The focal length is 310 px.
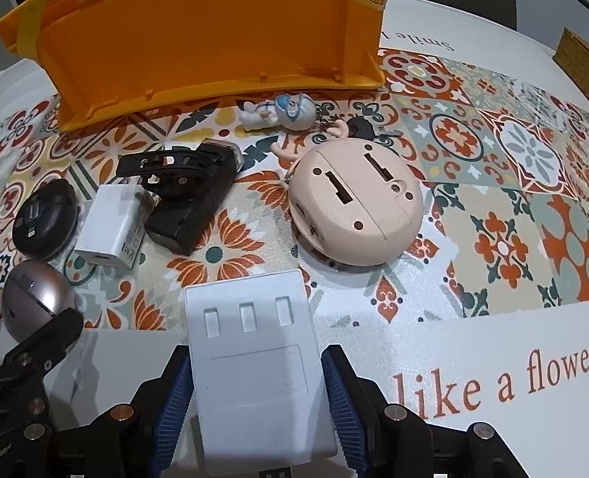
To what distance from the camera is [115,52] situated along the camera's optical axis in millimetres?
173

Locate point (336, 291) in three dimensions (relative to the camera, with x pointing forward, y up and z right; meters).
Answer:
(0.157, -0.027, 0.022)

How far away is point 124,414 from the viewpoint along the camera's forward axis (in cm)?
6.3

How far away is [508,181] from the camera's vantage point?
0.201 meters

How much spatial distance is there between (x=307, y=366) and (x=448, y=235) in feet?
0.410

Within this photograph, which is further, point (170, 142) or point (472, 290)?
point (170, 142)

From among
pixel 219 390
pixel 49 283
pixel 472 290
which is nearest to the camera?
pixel 219 390

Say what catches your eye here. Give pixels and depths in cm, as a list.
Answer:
- white flat USB hub [255, 371]: 10.1 cm
- small figurine keychain [283, 112]: 19.6 cm
- beige round gadget [356, 200]: 14.4 cm

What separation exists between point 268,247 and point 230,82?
0.145m

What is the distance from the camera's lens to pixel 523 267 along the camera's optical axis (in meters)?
0.166

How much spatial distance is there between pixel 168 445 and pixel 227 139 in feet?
0.637

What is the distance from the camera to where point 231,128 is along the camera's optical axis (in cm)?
21.7

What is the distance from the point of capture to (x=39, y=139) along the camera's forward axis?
232 mm

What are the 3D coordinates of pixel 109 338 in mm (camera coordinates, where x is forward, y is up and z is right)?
(142, -53, -100)

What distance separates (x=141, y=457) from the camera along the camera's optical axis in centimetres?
5.3

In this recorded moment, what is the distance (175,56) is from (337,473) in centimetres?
28.2

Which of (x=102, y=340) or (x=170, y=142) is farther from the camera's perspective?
(x=170, y=142)

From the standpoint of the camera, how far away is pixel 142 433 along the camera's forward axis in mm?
60
